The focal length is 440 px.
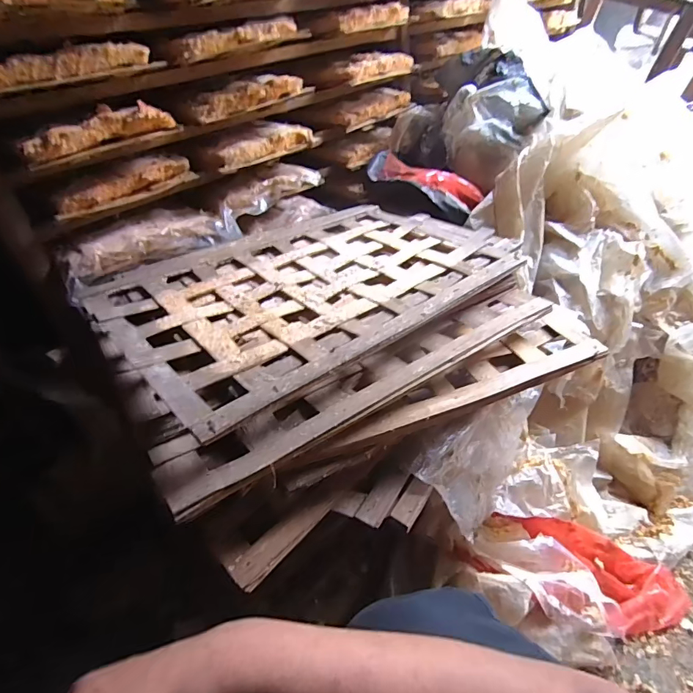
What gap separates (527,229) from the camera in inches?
32.40

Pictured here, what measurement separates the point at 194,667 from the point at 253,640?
0.034 meters

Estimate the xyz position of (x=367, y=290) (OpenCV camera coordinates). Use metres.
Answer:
(0.029, -0.076, 0.597)

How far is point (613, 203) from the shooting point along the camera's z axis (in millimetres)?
843

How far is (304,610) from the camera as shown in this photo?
2.127 ft

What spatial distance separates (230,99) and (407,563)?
2.555 feet

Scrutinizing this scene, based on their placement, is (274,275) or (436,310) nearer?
(436,310)

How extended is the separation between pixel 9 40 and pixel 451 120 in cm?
76.5

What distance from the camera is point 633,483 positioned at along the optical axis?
0.768 m

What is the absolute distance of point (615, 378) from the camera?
793 millimetres

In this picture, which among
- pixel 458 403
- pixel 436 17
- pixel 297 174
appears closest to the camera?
pixel 458 403

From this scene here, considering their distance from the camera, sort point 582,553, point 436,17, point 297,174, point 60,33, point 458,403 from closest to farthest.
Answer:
point 458,403 → point 60,33 → point 582,553 → point 297,174 → point 436,17

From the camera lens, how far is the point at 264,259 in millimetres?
667

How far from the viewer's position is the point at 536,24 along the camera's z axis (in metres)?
1.007

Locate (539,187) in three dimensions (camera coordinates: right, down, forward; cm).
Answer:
(35.8, -29.5, 81.3)

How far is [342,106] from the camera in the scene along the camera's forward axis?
986mm

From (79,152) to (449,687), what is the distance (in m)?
0.699

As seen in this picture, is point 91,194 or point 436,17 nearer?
point 91,194

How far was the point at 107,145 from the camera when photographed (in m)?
0.611

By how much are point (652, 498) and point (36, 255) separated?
3.474 ft

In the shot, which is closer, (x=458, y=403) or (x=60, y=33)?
(x=458, y=403)

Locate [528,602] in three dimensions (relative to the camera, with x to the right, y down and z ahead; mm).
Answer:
(237, 334, 571)

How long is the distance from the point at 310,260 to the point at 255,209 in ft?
0.666
